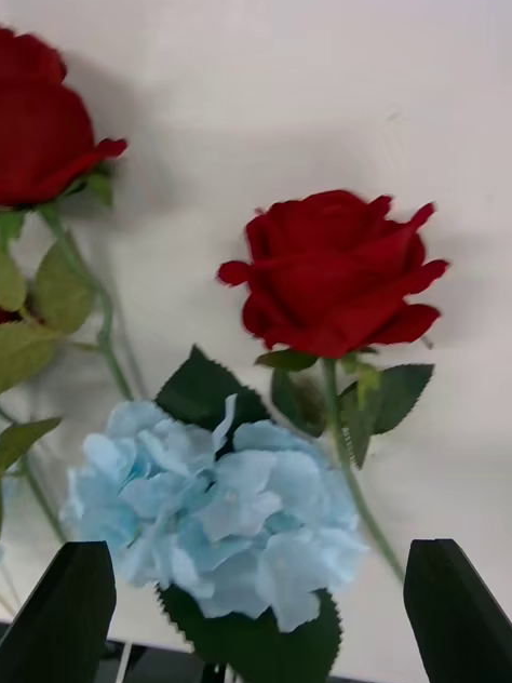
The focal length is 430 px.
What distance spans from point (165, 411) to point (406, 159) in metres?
0.19

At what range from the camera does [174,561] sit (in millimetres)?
176

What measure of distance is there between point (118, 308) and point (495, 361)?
201mm

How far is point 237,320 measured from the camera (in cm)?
23.0

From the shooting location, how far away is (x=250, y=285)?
0.536 feet

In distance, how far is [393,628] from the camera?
0.964 feet

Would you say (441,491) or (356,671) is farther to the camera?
(356,671)

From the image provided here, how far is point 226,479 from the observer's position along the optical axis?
0.21 metres

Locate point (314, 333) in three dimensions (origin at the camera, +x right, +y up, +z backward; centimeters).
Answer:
(2.1, 0.3, -15.4)

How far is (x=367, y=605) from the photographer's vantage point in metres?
0.29

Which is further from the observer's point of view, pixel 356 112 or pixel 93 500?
pixel 93 500

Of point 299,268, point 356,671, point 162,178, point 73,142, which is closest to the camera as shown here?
point 299,268

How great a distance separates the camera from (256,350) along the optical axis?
0.767ft

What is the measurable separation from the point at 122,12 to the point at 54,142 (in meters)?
0.07

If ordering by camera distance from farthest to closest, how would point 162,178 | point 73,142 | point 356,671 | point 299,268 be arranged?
point 356,671 → point 162,178 → point 73,142 → point 299,268

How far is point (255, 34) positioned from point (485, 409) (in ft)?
0.67

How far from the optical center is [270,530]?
20.2 centimetres

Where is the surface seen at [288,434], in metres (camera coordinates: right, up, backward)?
(0.019, -0.053, -0.243)

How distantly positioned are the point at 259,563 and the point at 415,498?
4.35 inches

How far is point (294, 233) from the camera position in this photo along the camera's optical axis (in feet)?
0.53

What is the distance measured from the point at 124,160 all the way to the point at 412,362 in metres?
0.18

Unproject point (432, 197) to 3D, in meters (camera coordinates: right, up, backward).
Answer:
(0.076, 0.062, -0.183)
